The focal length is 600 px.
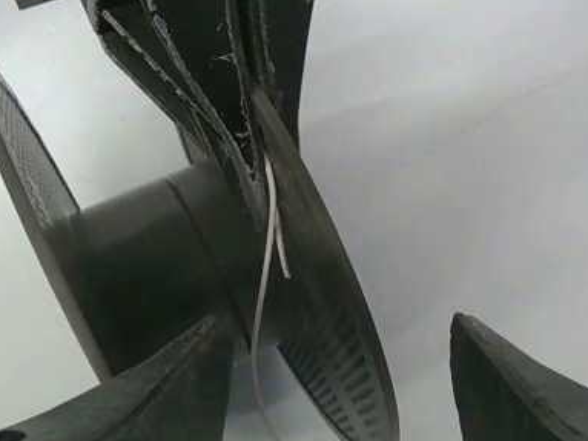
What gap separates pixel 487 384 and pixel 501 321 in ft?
0.849

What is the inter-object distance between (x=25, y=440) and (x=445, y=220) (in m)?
0.326

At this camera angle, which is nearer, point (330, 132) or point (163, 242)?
point (163, 242)

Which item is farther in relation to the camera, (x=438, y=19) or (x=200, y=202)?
(x=438, y=19)

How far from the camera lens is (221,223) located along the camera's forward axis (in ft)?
0.698

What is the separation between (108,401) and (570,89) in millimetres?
420

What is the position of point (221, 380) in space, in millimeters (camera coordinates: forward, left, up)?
(139, 17, -37)

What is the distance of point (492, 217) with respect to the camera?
378 mm

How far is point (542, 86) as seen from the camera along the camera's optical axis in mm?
423

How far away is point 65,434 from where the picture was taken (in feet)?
0.261

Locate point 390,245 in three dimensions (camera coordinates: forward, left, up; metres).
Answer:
(0.365, -0.060, -0.015)

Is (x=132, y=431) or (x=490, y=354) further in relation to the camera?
(x=490, y=354)

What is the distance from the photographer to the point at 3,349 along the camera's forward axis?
1.072ft

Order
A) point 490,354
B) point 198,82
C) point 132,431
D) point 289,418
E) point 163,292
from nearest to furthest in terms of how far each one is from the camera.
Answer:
point 132,431
point 490,354
point 198,82
point 163,292
point 289,418

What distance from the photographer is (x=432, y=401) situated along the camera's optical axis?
0.328m

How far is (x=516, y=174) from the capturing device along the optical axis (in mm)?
392

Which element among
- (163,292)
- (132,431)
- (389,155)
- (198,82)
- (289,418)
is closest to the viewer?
(132,431)

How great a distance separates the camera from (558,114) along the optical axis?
0.414m

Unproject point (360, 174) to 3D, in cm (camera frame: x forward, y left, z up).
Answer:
(38.3, -4.2, 2.9)

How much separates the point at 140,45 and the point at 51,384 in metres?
0.217

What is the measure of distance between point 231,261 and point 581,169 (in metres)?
0.290

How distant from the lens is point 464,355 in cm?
13.1

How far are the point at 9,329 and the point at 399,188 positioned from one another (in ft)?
0.785
